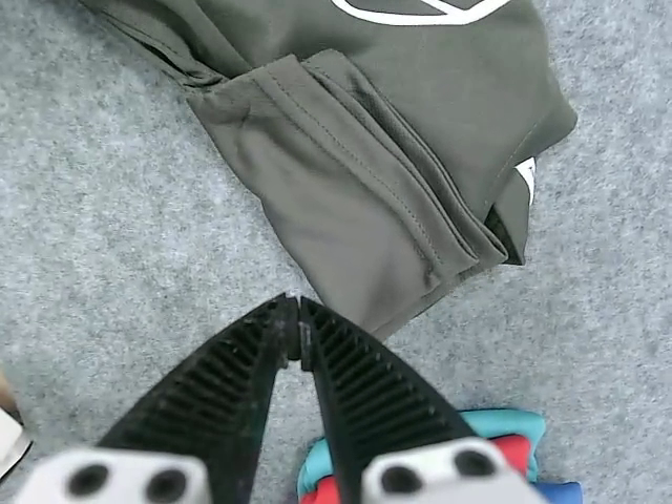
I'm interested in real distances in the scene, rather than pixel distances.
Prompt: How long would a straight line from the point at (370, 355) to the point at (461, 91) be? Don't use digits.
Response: one hundred forty-four millimetres

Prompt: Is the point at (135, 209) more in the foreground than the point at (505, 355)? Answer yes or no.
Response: yes

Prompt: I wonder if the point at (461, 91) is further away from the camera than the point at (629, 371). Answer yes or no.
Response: no

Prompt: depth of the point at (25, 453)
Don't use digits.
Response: two hundred fifty-seven millimetres

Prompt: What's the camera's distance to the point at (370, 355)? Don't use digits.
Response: one hundred six millimetres

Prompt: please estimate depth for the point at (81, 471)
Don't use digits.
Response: seventy-three millimetres

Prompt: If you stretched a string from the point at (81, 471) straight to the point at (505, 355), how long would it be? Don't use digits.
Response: two hundred thirty-seven millimetres

